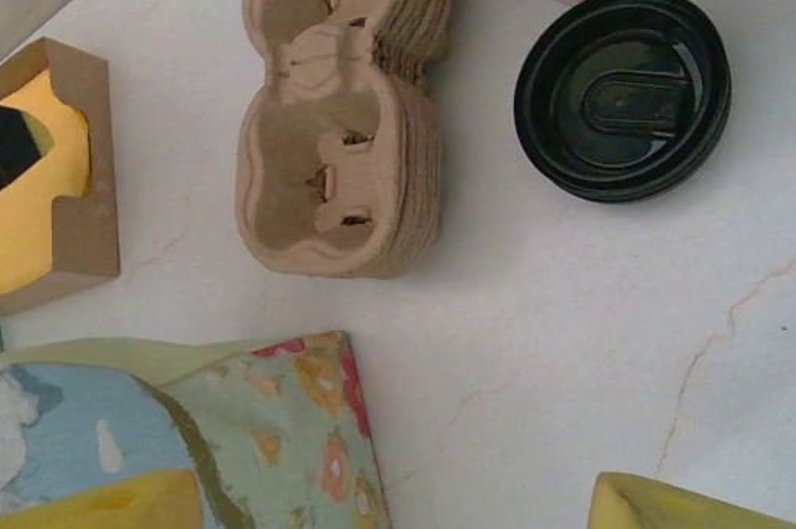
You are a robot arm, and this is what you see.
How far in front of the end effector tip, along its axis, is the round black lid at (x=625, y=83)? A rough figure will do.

About 22 cm, forward only.

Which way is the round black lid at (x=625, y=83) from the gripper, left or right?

right

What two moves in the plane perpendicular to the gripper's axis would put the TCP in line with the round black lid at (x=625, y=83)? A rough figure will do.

It's 10 cm to the right and 3 cm up in the gripper's frame.

